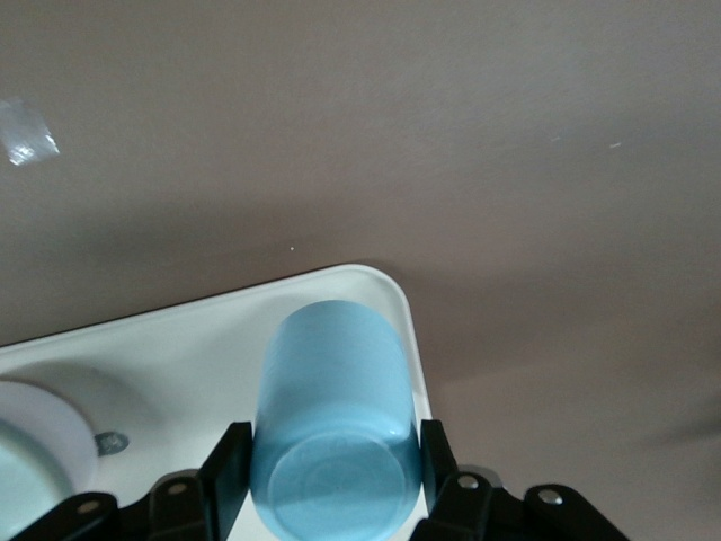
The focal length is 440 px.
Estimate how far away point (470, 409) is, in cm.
29.8
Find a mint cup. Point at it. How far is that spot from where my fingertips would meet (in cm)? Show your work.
Where the fingertips would meet: pixel (336, 440), depth ~ 16.4 cm
Mint cup: pixel (336, 455), depth ~ 13.3 cm
Forward = object depth - fingertip depth = 13.3 - 16.4 = -3.1 cm
Right of the fingertips ~ 0.2 cm
Down from the fingertips ~ -0.7 cm
Total distance = sqrt(forward**2 + right**2 + down**2) = sqrt((-3.1)**2 + 0.2**2 + (-0.7)**2) = 3.2 cm
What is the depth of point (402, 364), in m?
0.180
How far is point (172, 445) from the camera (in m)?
0.279
